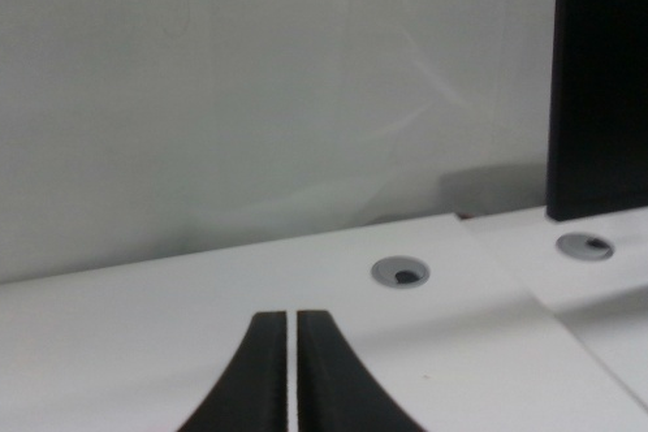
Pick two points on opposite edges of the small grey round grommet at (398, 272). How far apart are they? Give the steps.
Actual span ≈ 5.6 cm
Endpoints: (371, 272), (428, 272)
Apparent span = 428 - 371 = 57 px
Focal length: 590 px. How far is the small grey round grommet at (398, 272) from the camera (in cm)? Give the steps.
Distance from the camera = focal length · actual span / apparent span = 590 · 5.6 / 57 = 58.0 cm
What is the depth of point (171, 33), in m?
0.574
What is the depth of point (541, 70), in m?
0.706
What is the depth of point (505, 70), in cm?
69.3
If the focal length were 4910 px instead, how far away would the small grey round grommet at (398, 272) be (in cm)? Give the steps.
Distance from the camera = focal length · actual span / apparent span = 4910 · 5.6 / 57 = 482.4 cm
